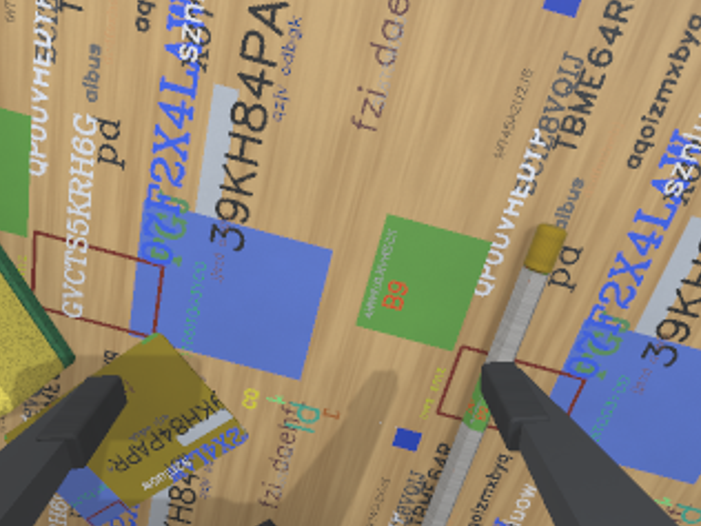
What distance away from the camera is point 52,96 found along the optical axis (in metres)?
0.154

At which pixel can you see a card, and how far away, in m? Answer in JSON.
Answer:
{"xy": [149, 433], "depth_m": 0.187}

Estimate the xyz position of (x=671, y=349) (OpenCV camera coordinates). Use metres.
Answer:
(0.108, 0.029, 0.160)

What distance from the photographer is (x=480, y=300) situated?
0.529 feet

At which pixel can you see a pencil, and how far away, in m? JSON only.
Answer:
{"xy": [475, 409], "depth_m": 0.164}

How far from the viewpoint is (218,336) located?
17.3cm

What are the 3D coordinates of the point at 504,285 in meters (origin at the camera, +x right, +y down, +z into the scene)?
(0.051, 0.007, 0.159)

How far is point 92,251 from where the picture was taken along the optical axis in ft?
0.550

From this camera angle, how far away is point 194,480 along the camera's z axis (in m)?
0.193

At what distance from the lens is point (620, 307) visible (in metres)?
0.158

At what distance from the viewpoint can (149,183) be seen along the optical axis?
0.159 metres

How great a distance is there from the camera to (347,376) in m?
0.174
